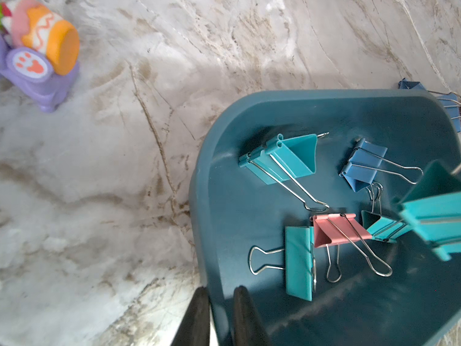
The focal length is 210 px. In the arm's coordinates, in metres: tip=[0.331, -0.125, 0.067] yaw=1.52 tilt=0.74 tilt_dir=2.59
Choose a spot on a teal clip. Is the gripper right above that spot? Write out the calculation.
Teal clip: at (300, 260)
Spot straight below the gripper: (192, 267)
Error right in the image ~ 0.079 m
Error up in the image ~ 0.001 m
Image right, in the arm's axes = (cos(yaw), sin(yaw)) = (cos(1.52), sin(1.52)) = (0.051, 0.999)
Image up, in the arm's axes = (-sin(yaw), cos(yaw)) = (-0.999, 0.051)
Move = error right * image right + error up * image up = 0.079 * (0.051, 0.999) + 0.001 * (-0.999, 0.051) = (0.003, 0.079) m
Target = tip + move = (0.331, -0.125) + (0.003, 0.079) = (0.334, -0.046) m
Distance to move = sqrt(0.003**2 + 0.079**2) = 0.079 m
Lined up (within 0.02 m)? 0.079 >= 0.02, so no
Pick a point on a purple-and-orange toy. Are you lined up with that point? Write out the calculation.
Purple-and-orange toy: at (13, 41)
Spot straight below the gripper: (192, 267)
Error right in the image ~ -0.095 m
Error up in the image ~ 0.107 m
Image right, in the arm's axes = (cos(yaw), sin(yaw)) = (cos(1.52), sin(1.52)) = (0.051, 0.999)
Image up, in the arm's axes = (-sin(yaw), cos(yaw)) = (-0.999, 0.051)
Move = error right * image right + error up * image up = -0.095 * (0.051, 0.999) + 0.107 * (-0.999, 0.051) = (-0.112, -0.089) m
Target = tip + move = (0.331, -0.125) + (-0.112, -0.089) = (0.219, -0.214) m
Distance to move = sqrt((-0.112)**2 + (-0.089)**2) = 0.143 m
Lined up (within 0.02 m)? 0.143 >= 0.02, so no
